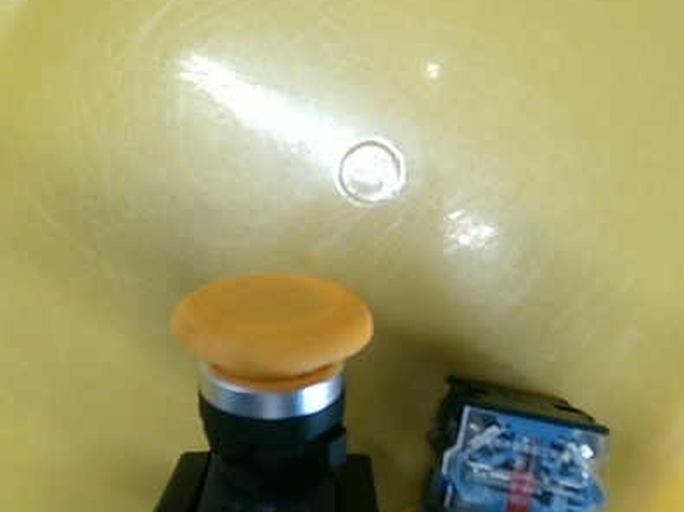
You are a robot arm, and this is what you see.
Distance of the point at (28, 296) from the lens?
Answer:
About 17.6 centimetres.
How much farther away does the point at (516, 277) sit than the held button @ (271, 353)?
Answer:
The point at (516, 277) is 4.9 centimetres farther back.
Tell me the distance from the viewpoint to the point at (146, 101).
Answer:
Looks like 17.2 centimetres.
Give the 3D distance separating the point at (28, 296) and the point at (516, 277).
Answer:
Close to 12.9 centimetres.
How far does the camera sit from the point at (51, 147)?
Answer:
Depth: 17.3 centimetres.
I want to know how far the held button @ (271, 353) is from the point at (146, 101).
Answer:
That's roughly 8.3 centimetres.
